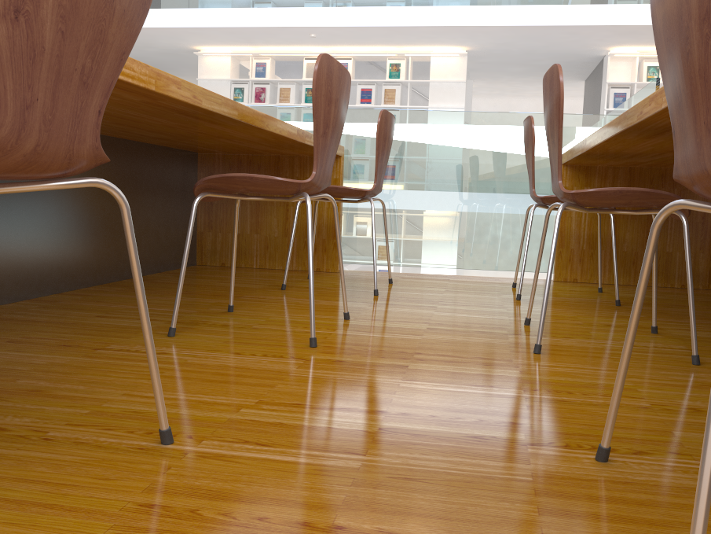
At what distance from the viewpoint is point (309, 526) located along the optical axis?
75cm

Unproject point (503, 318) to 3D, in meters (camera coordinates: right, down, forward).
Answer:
(0.46, 0.16, 2.17)

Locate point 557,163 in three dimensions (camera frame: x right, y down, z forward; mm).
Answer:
(504, -257, 1734)

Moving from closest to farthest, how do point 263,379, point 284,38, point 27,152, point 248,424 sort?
1. point 27,152
2. point 248,424
3. point 263,379
4. point 284,38

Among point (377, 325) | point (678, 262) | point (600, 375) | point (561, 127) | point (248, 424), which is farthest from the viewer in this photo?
point (678, 262)

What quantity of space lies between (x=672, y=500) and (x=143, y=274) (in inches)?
98.0

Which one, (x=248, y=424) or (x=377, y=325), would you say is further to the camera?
(x=377, y=325)

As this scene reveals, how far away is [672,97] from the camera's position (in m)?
0.80

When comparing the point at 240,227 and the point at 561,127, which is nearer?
the point at 561,127

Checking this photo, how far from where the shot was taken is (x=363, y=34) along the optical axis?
329 inches

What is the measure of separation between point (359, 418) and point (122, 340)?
77 cm

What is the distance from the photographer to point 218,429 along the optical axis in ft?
3.43

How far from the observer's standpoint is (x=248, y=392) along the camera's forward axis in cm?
125

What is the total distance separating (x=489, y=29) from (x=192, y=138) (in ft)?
20.1

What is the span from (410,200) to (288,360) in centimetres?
204

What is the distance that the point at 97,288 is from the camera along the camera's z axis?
8.33 feet

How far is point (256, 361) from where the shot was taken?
58.8 inches

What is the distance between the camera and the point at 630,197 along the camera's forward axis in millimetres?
1632

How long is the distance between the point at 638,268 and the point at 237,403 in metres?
2.59

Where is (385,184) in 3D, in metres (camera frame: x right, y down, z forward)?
(0.15, -0.41, 3.44)

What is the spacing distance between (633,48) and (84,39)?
29.3 feet

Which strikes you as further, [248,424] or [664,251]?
[664,251]

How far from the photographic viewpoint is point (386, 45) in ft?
29.2
